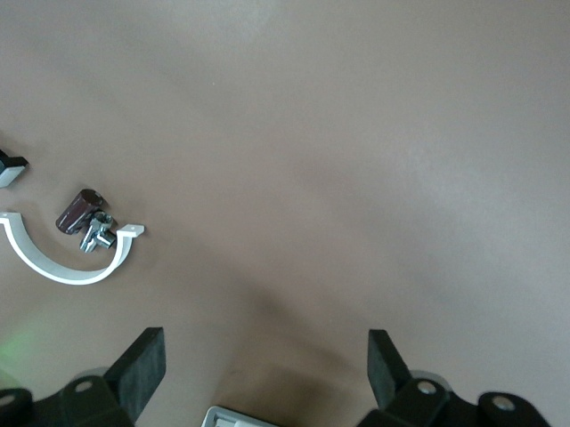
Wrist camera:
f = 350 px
Give me the depth of pixel [254, 332].
A) 51.3 centimetres
B) 91.2 centimetres
C) 28.9 centimetres
A)
depth from camera for pixel [297, 326]
A) 96.5 centimetres
B) 50.6 centimetres
C) 351.5 centimetres
D) 184.2 centimetres
B)
What depth would a depth sensor at the camera report for pixel [116, 375]?
A) 78.5 centimetres
B) 21.9 centimetres
C) 41.5 centimetres
D) 11.6 centimetres
D)
Pixel [75, 344] closer than pixel [348, 79]?
A) No
B) Yes
A)
Which one's nearer, pixel [462, 406] or pixel [51, 235]?
A) pixel [51, 235]
B) pixel [462, 406]
B)
